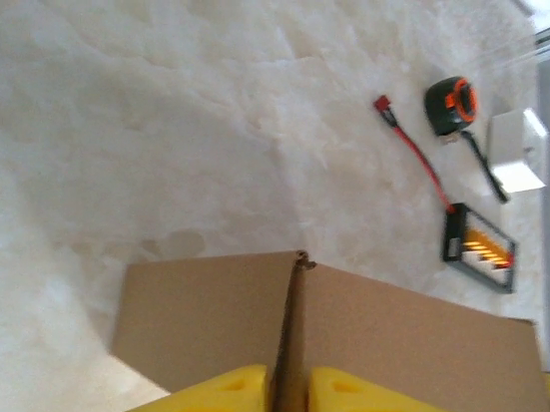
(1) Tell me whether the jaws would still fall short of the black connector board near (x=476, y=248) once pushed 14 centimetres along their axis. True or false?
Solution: true
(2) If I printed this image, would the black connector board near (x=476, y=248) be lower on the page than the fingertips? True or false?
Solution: False.
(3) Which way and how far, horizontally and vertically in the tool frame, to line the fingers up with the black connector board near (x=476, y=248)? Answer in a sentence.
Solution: To center the black connector board near (x=476, y=248) on the tool axis, the gripper moves 21 centimetres right and 12 centimetres down.
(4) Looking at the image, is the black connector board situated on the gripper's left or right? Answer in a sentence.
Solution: To reach the black connector board, the hand has to go right.
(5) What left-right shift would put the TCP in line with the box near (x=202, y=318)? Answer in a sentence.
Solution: Relative to the jaws, the side-to-side position of the box near (x=202, y=318) is 3 centimetres left.
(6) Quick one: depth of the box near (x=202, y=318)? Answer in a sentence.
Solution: The box near (x=202, y=318) has a depth from the camera of 14 centimetres.
